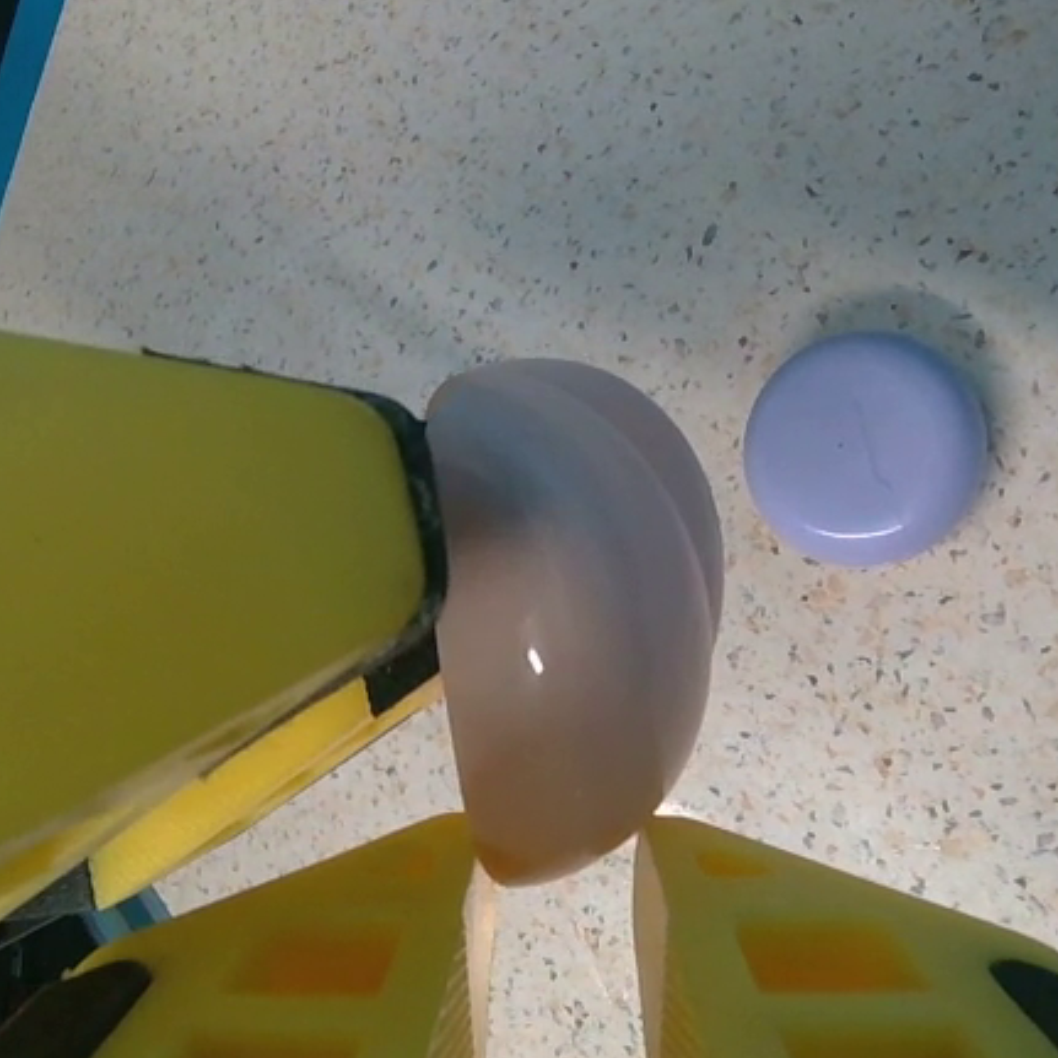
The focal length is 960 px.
**After spinning the image a half circle, would the lavender charging case at (x=865, y=447) lie left or right of centre?**
left

**Would a small pan to the right move the lavender charging case at (x=865, y=447) closer to the edge of the picture?**
no

